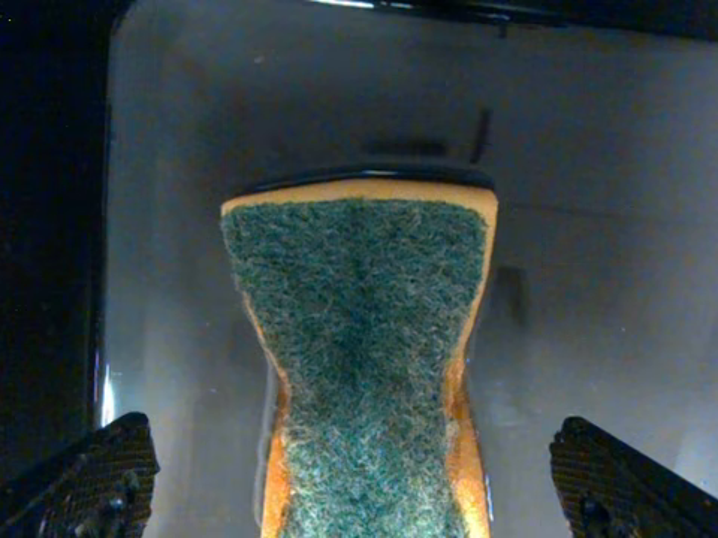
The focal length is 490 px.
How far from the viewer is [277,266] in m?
0.101

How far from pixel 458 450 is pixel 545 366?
3.4cm

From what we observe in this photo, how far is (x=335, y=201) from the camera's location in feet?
0.324

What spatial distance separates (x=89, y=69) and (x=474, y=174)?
92 millimetres

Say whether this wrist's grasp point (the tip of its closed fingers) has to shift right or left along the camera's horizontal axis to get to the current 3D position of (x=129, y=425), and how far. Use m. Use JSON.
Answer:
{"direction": "left", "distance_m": 0.039}

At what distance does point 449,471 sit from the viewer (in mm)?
104

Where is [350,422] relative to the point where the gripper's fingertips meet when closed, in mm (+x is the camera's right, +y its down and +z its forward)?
(0, -2, 8)

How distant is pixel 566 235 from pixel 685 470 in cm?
7.0

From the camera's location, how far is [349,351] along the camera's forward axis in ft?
0.336

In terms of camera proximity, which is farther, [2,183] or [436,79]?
[436,79]

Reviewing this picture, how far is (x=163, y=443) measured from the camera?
13.1 cm

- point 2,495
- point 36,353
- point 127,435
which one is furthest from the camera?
point 36,353

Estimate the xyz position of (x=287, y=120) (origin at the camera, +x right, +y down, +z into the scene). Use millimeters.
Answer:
(-17, -36, 116)

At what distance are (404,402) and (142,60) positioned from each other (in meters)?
0.100

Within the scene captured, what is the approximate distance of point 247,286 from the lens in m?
0.103

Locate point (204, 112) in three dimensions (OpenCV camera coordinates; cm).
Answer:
(-3.7, -3.8, 11.7)

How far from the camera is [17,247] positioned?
9.7 cm

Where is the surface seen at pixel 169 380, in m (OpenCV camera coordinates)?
(-0.050, 0.030, 0.128)

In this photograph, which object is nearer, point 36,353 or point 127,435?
point 127,435

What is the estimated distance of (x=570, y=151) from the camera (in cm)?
11.4

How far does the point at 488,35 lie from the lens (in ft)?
0.363

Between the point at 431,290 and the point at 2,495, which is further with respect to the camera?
the point at 431,290

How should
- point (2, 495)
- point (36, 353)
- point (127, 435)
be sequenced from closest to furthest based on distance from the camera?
point (2, 495)
point (127, 435)
point (36, 353)

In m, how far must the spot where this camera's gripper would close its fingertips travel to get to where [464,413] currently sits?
0.027

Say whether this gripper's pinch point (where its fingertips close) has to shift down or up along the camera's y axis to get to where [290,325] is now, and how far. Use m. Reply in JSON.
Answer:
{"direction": "up", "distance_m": 0.022}

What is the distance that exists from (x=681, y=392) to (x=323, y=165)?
0.106 m

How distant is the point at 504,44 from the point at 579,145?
0.096 ft
